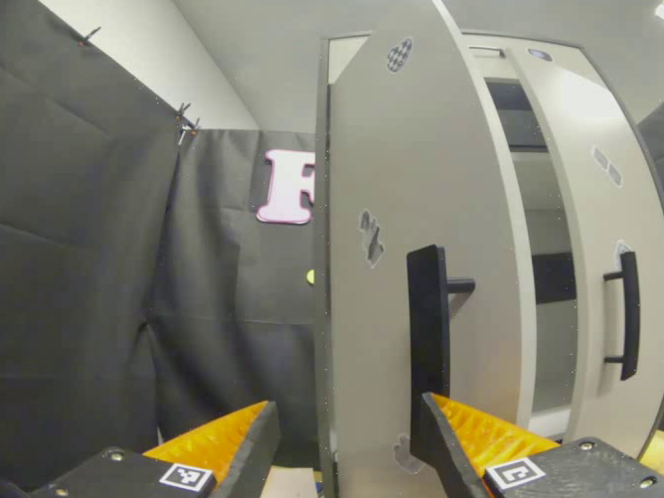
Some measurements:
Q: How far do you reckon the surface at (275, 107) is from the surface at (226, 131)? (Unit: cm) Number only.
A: 170.0
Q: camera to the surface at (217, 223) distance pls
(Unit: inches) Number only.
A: 39.8
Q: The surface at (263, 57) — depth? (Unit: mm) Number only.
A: 1965
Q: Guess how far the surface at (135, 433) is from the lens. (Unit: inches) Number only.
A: 25.1
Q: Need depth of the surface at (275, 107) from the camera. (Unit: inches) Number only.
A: 103.0
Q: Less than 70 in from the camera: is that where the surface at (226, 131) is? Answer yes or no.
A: yes
